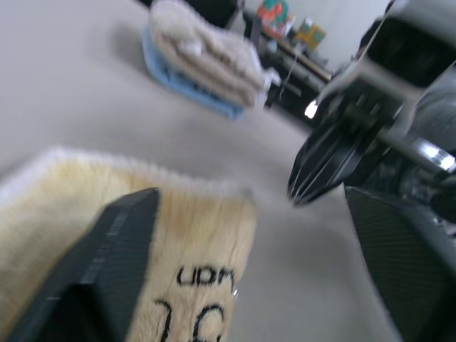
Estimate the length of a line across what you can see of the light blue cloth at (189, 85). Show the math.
True size ≈ 13.6 cm
Edges: (142, 45), (225, 115)
Apparent size = √((225 − 142)² + (115 − 45)²) = 109 px
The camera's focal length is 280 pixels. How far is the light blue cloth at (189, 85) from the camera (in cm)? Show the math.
Depth = focal length × true size ÷ apparent size = 280 × 13.6 ÷ 109 = 34.9 cm
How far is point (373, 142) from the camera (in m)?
0.17
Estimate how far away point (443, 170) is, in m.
0.16
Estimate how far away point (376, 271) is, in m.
0.08
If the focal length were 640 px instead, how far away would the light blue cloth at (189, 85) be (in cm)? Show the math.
Depth = focal length × true size ÷ apparent size = 640 × 13.6 ÷ 109 = 79.9 cm
